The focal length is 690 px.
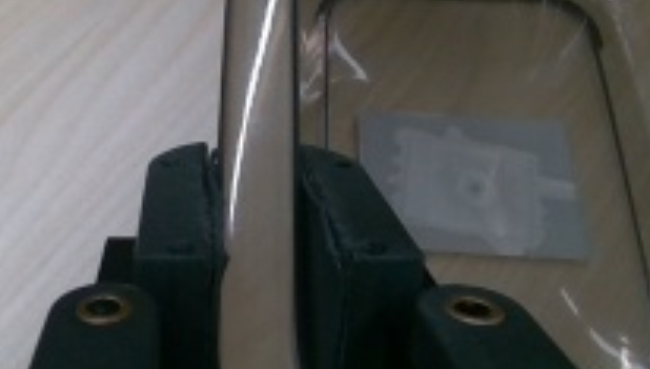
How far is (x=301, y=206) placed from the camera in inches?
3.62

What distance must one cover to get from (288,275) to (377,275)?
0.011 m

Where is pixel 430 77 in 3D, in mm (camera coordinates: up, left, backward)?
(39, -37, -262)

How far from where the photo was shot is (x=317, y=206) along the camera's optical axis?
8.9cm

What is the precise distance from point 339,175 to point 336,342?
0.091ft

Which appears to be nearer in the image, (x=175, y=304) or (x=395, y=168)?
(x=175, y=304)

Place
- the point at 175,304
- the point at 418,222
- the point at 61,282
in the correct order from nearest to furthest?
the point at 175,304 < the point at 61,282 < the point at 418,222

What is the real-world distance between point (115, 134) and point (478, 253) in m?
0.128

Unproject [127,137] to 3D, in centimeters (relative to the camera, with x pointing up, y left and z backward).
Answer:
(1.7, 6.9, -23.3)

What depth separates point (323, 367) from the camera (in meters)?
0.081

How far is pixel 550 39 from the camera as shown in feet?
0.910

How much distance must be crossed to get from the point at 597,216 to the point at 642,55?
0.073 metres

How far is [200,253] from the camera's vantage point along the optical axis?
7.7cm

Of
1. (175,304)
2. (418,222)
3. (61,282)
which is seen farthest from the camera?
(418,222)

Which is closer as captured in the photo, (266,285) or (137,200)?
(266,285)

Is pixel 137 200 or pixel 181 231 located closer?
pixel 181 231

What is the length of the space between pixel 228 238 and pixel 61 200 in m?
0.155

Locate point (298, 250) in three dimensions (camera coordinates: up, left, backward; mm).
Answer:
(-8, 4, -85)

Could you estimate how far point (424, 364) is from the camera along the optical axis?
0.240ft

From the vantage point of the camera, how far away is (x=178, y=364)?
0.077 meters

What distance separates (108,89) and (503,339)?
0.652 ft

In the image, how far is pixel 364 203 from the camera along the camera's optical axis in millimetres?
91

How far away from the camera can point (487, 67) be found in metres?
0.267
